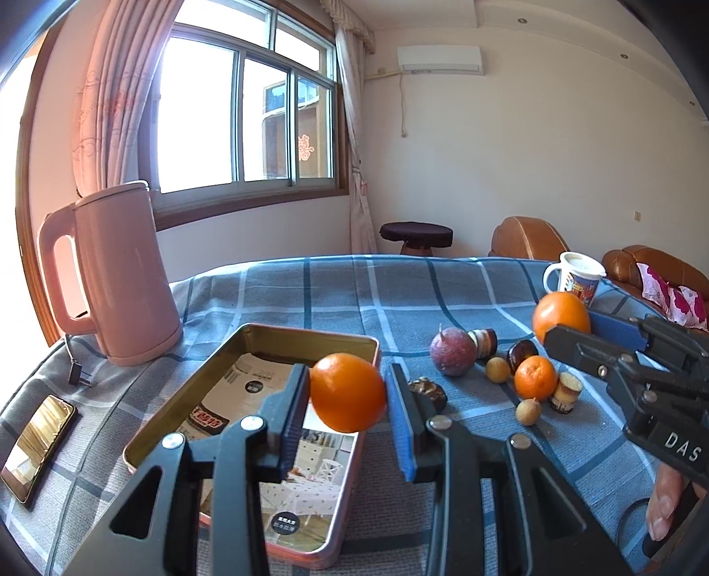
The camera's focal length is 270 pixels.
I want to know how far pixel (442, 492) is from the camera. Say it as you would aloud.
Five centimetres.
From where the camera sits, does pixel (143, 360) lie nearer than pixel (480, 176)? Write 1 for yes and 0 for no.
1
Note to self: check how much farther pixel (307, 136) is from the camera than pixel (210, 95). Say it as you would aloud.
Eighty-eight centimetres.
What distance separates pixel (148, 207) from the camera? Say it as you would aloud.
Twenty-seven centimetres.
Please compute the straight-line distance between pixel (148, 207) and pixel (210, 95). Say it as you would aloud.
One hundred twenty-seven centimetres.
